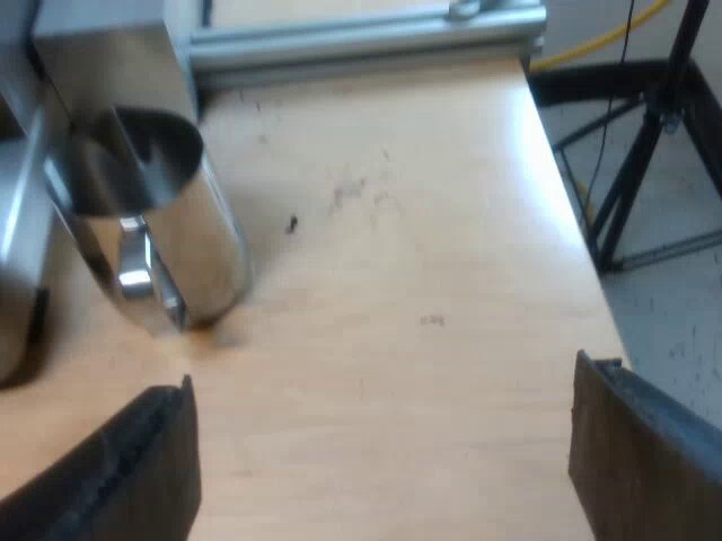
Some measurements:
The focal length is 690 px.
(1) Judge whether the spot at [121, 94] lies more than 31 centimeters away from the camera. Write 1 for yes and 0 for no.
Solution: 1
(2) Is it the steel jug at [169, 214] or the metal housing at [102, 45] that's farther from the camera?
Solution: When the steel jug at [169, 214] and the metal housing at [102, 45] are compared by camera distance, the farther is the metal housing.
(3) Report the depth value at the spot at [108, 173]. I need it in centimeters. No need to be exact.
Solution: The camera is separated from the spot at [108, 173] by 33 centimeters.
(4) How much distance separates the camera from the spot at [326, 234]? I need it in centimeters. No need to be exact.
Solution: The depth of the spot at [326, 234] is 40 centimeters.
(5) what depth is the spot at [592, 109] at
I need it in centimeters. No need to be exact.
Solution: The spot at [592, 109] is at a depth of 162 centimeters.
